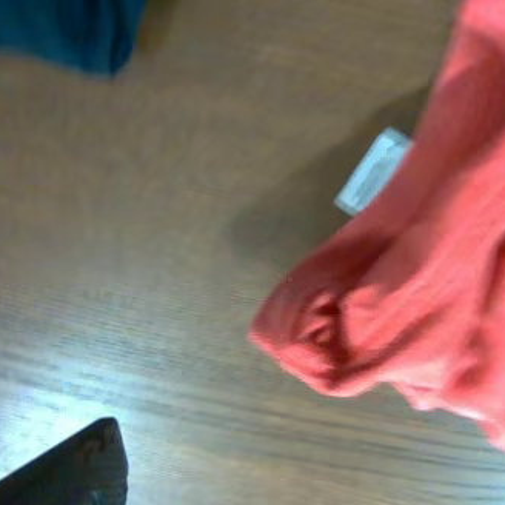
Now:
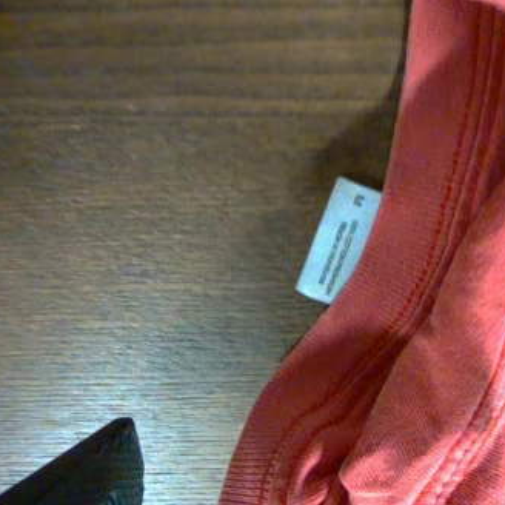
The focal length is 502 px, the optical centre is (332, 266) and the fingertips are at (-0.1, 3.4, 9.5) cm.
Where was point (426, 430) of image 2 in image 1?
[402, 281]
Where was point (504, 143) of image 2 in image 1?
[492, 123]
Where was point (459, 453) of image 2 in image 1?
[421, 294]
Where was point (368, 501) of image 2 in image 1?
[356, 316]
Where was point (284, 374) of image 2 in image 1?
[314, 255]
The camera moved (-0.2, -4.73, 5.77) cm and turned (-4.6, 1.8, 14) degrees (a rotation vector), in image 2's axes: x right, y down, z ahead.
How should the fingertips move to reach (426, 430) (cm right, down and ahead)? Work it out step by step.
Match in image 1: (402, 281)
Lens distortion: small
With the camera's turn undone = (402, 281) rotated by (4.6, -1.8, -14) degrees = (383, 226)
Shift in y = 226 - 430 = -204 px
Pixels from centre = 226 - 266 = -40 px
Depth = (focal length * move down - pixels from centre * move ahead) / shift = (502 * (-4.73) - (-40) * 5.77) / (-204) = (-2374.46 - (-230.8)) / (-204) = -2143.66 / (-204) = 10.5 cm
Right of the camera = (x - centre x) * depth / focal length = (426 - 332) * 10.5 / 502 = 2.0 cm
Down from the camera = (y - centre y) * depth / focal length = (430 - 266) * 10.5 / 502 = 3.4 cm
Offset = (right, down, depth) - fingertips = (2.0, 3.4, 10.5) - (-0.1, 3.4, 9.5) = (2.1, 0.0, 1.0) cm
If I closed now, would that point be between the fingertips? maybe
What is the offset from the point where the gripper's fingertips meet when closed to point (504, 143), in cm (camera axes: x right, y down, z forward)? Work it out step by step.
Match in image 1: (492, 123)
Lens distortion: small
With the camera's turn undone = (492, 123) rotated by (4.6, -1.8, -14) degrees = (434, 46)
Shift in y = 46 - 143 = -97 px
Pixels from centre = 46 - 266 = -220 px
Depth = (focal length * move down - pixels from centre * move ahead) / shift = (502 * (-4.73) - (-220) * 5.77) / (-97) = (-2374.46 - (-1269.4)) / (-97) = -1105.06 / (-97) = 11.4 cm
Right of the camera = (x - centre x) * depth / focal length = (504 - 332) * 11.4 / 502 = 3.9 cm
Down from the camera = (y - centre y) * depth / focal length = (143 - 266) * 11.4 / 502 = -2.8 cm
Offset = (right, down, depth) - fingertips = (3.9, -2.8, 11.4) - (-0.1, 3.4, 9.5) = (4.0, -6.2, 1.9) cm
If I closed now, would that point be between the fingertips? no
